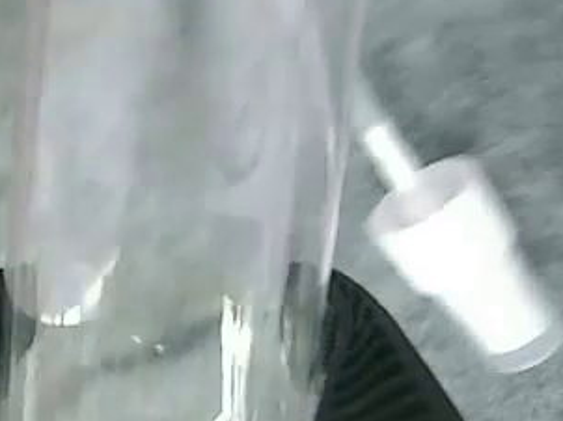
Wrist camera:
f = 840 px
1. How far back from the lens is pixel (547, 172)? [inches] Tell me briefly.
Roughly 7.4 inches from the viewpoint.
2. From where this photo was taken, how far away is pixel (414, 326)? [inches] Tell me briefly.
Somewhere near 8.0 inches.
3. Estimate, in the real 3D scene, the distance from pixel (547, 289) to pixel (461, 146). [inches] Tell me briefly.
~1.5 inches
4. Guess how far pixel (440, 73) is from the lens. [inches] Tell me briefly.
Somewhere near 7.2 inches.
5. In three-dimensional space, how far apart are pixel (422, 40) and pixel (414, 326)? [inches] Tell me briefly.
~2.6 inches
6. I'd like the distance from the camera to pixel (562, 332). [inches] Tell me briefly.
The camera is 7.9 inches from pixel (562, 332).
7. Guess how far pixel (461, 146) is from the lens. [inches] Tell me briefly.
I'd estimate 7.3 inches.
